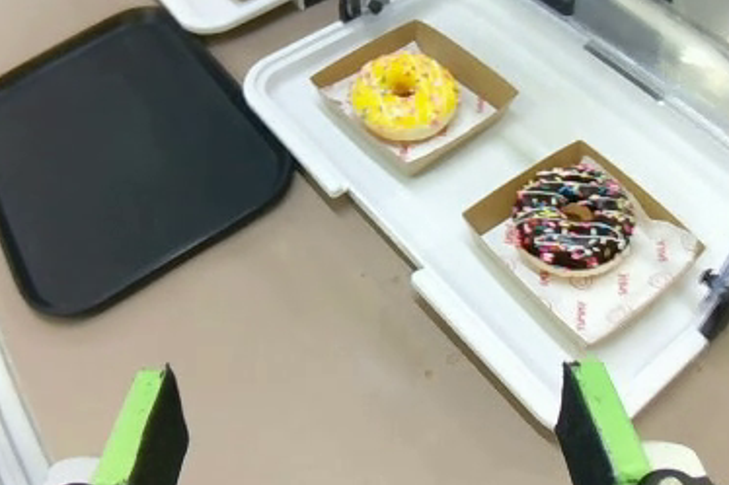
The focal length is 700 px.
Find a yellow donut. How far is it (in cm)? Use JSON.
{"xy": [404, 96], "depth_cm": 62.8}
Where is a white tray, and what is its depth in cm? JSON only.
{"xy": [577, 100], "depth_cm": 64.1}
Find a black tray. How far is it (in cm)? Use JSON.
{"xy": [123, 154], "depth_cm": 61.6}
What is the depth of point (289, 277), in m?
0.531
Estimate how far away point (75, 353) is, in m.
0.485
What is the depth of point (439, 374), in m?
0.476
